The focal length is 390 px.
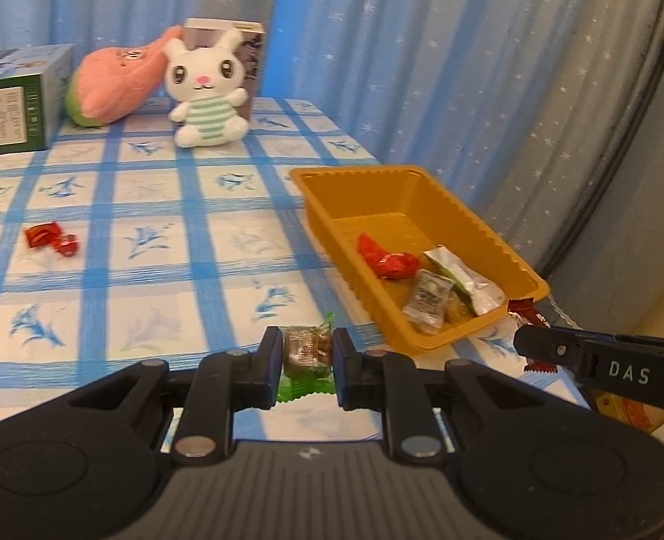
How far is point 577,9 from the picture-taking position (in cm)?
75.6

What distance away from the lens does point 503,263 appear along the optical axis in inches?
17.56

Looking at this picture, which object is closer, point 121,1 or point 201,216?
point 201,216

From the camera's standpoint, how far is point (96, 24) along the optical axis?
0.634 metres

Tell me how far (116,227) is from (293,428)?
30.3 centimetres

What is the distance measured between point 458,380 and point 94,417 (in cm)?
8.2

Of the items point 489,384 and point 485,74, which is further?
point 485,74

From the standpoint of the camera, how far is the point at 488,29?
81.1 centimetres

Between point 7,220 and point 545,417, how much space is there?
1.744 ft

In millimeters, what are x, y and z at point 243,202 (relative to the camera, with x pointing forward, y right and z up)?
(495, -117, 89)

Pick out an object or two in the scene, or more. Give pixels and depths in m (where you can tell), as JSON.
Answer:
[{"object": "clear-wrapped sweet", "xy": [427, 300]}, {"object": "white-green packet", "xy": [466, 282], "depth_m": 0.448}, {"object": "white bunny plush", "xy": [207, 90], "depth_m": 0.524}, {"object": "green box", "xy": [3, 106], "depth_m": 0.391}, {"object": "loose red candy", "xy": [49, 238], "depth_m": 0.346}, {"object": "upright box", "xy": [251, 39], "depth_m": 0.555}]

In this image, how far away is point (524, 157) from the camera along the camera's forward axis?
3.700 ft

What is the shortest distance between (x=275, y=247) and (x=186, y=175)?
186mm

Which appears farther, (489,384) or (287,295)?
(287,295)

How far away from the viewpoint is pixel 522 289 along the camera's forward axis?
0.424m

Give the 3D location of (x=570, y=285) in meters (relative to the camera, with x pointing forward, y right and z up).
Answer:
(1.164, 0.833, -0.066)

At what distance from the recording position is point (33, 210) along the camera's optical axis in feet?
1.231

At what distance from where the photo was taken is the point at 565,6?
2.439 feet
